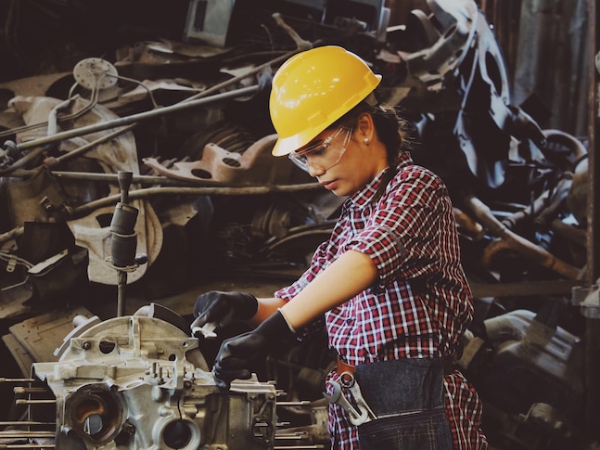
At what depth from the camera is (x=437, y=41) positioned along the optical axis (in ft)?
17.2

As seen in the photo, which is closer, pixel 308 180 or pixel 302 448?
pixel 302 448

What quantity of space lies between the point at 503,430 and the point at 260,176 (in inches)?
69.5

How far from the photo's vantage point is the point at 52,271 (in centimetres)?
388

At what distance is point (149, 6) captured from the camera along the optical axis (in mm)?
5146

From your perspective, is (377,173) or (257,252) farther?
(257,252)

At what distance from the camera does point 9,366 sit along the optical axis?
4159 mm

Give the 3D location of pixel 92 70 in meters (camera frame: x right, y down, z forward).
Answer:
(-1.13, -0.84, 4.30)

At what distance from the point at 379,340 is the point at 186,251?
2.34 m

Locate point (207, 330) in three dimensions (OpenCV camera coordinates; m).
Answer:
(-0.23, 0.26, 1.92)

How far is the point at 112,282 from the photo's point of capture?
3.75m

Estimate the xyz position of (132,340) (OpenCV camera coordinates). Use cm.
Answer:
(-46, 32, 215)

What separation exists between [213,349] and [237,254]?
59 centimetres

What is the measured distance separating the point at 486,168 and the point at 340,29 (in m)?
1.34

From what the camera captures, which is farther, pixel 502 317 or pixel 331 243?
pixel 502 317

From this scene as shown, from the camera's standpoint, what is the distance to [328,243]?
7.30ft

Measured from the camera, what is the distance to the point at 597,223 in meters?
3.83

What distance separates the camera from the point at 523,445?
3.79 metres

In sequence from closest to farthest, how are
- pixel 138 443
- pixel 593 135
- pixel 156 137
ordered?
pixel 138 443 < pixel 593 135 < pixel 156 137

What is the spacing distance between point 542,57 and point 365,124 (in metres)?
6.07

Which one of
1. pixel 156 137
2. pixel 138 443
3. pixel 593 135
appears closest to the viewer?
pixel 138 443

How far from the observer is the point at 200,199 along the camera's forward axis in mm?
4197

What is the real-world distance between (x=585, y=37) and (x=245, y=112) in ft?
14.0
